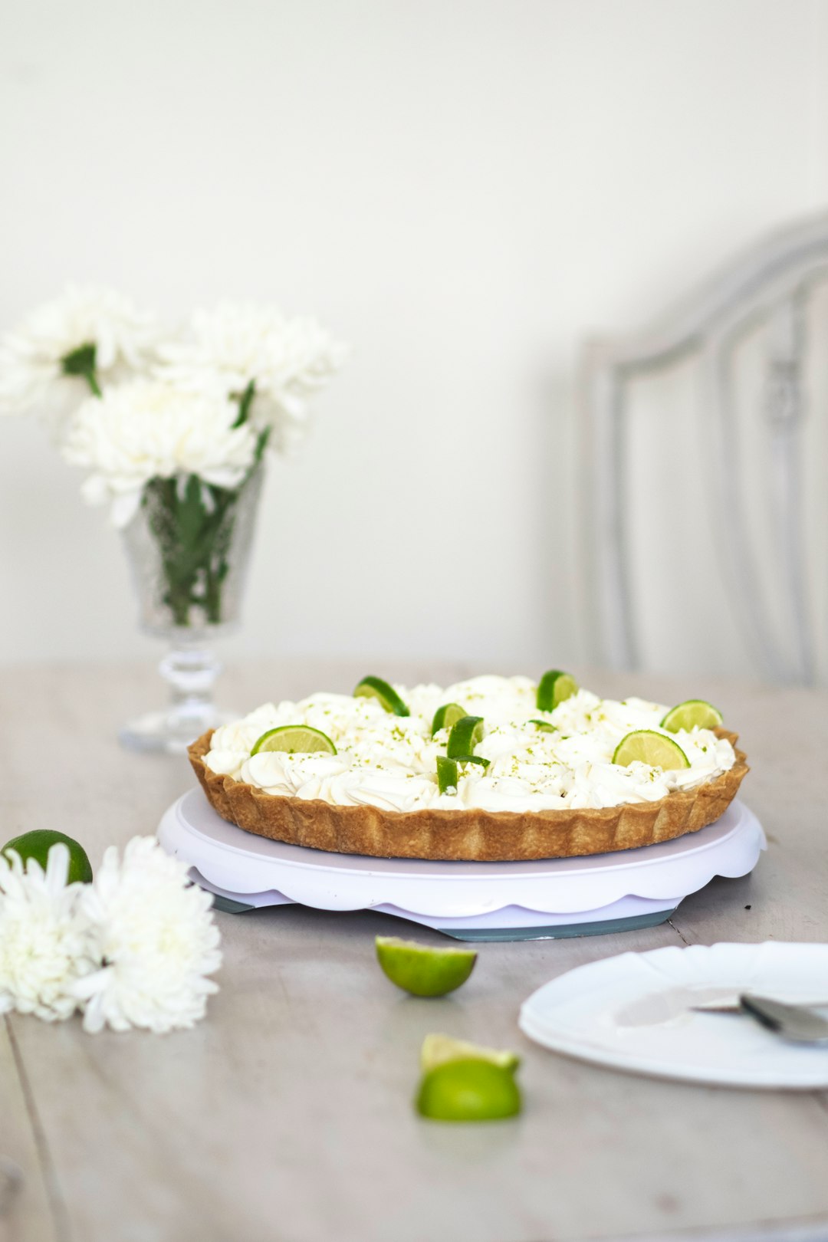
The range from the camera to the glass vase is 57.2 inches.
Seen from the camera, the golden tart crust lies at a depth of 38.7 inches.
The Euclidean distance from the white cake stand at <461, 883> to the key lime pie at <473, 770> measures 2.7 inches.
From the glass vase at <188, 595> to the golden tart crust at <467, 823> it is 20.4 inches.
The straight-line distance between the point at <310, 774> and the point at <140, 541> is 18.4 inches.
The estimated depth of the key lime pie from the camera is 40.2 inches.
